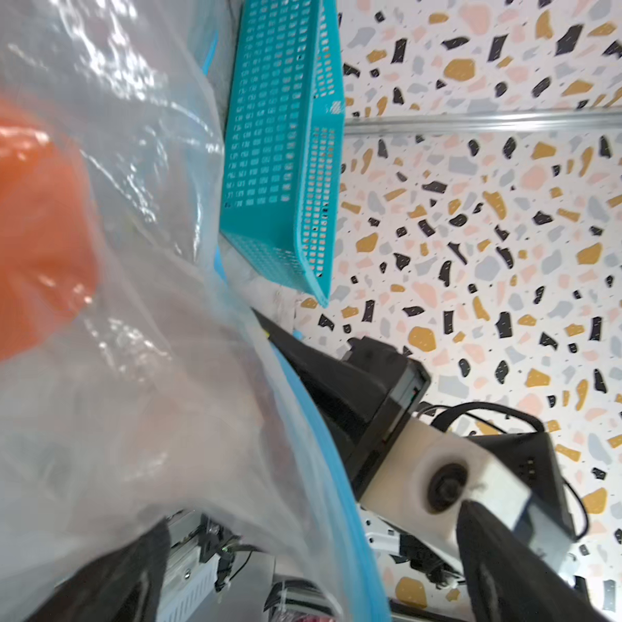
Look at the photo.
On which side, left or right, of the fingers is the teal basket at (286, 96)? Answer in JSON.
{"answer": "left"}
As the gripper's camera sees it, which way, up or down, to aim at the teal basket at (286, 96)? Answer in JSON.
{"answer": "up"}
